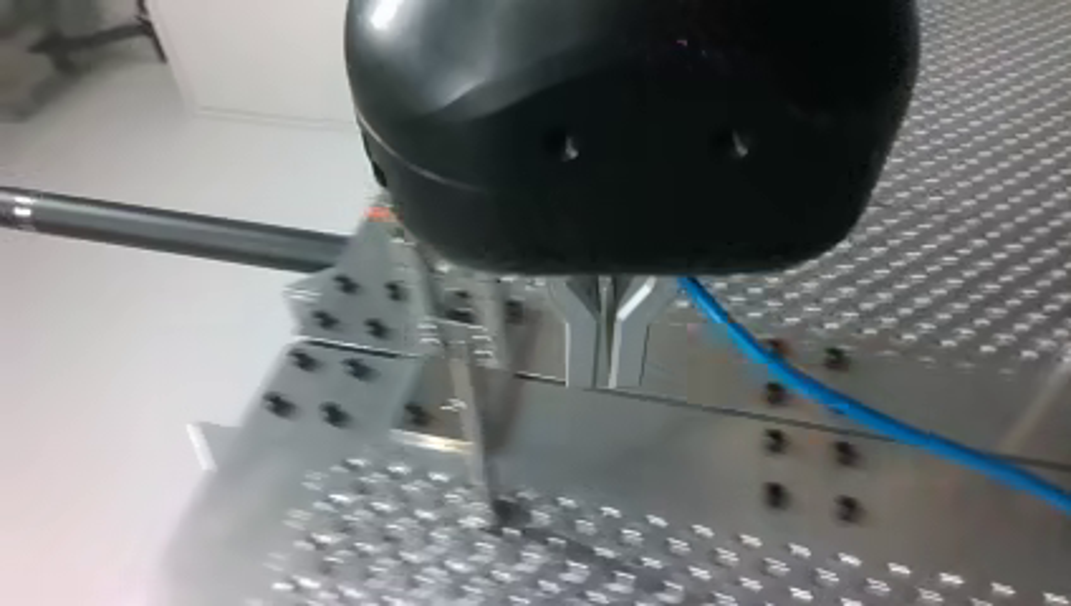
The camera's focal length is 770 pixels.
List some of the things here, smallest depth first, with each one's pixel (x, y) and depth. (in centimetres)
black bolt: [847, 508]; 33.4 cm
black bolt: [774, 493]; 34.1 cm
black bolt: [844, 453]; 35.7 cm
black bolt: [776, 443]; 36.0 cm
black bolt: [418, 415]; 37.8 cm
black bolt: [334, 415]; 38.0 cm
black bolt: [281, 407]; 38.6 cm
black bolt: [774, 392]; 38.7 cm
black bolt: [834, 357]; 39.7 cm
black bolt: [354, 367]; 40.2 cm
black tube: [46, 213]; 54.6 cm

